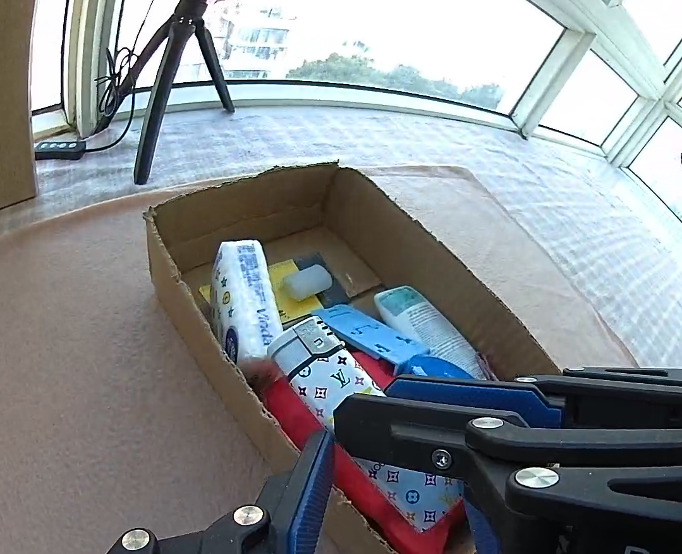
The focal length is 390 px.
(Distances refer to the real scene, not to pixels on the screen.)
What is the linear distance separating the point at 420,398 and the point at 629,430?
7.4cm

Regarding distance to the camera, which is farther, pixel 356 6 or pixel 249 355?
pixel 356 6

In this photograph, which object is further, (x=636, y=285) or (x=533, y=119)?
(x=533, y=119)

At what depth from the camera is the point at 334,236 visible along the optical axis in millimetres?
340

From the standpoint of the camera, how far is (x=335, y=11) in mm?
496

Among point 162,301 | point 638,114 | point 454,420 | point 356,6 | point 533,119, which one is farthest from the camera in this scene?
point 638,114

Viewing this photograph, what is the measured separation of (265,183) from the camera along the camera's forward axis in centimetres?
27.7

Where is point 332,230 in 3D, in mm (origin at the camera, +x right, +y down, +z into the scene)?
(-8, -41, 342)

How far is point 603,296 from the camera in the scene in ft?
1.473

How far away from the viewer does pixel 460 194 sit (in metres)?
0.486

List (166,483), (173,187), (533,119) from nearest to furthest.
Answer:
(166,483)
(173,187)
(533,119)

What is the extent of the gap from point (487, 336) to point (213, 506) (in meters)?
0.211

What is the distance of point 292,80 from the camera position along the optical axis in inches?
21.87

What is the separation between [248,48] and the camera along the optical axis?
481 millimetres

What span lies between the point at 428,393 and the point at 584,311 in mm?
383

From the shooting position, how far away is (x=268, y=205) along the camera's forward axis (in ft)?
0.963

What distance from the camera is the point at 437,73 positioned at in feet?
2.207

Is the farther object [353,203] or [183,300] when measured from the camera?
[353,203]

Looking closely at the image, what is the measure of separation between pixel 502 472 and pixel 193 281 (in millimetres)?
249

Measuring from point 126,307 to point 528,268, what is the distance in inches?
16.09

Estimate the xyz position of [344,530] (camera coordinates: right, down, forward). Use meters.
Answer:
(-0.002, 0.114, 0.149)

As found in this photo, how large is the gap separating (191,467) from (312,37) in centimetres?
57.2

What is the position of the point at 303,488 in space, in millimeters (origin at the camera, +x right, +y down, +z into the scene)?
(-10, 51, 85)
